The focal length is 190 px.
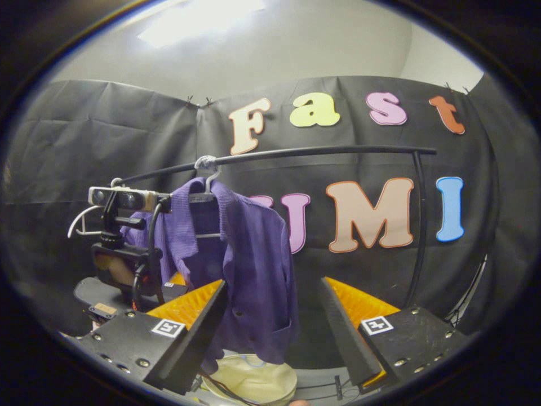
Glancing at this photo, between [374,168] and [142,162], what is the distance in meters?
1.029

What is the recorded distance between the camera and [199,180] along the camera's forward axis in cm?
35.9

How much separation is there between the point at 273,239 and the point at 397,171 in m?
0.584

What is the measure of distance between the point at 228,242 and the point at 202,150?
0.845 meters

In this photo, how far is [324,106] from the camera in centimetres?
74.5

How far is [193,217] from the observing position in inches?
14.35

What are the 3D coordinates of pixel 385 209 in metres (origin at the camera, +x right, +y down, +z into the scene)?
(0.451, 0.026, 0.596)

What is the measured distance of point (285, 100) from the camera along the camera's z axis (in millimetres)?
836

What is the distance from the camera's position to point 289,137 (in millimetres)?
803

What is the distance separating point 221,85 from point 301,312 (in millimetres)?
1649

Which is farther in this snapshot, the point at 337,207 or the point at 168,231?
the point at 337,207

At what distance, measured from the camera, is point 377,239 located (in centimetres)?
60.8

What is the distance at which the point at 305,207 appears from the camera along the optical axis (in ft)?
2.433

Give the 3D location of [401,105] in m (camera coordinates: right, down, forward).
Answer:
(0.657, -0.570, 0.586)

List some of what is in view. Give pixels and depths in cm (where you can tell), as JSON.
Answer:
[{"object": "purple shirt", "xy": [249, 271], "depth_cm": 39.5}, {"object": "cream laundry hamper", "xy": [249, 381]}]

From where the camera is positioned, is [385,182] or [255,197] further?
[255,197]

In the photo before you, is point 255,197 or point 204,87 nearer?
point 255,197

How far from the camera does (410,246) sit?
0.544 m
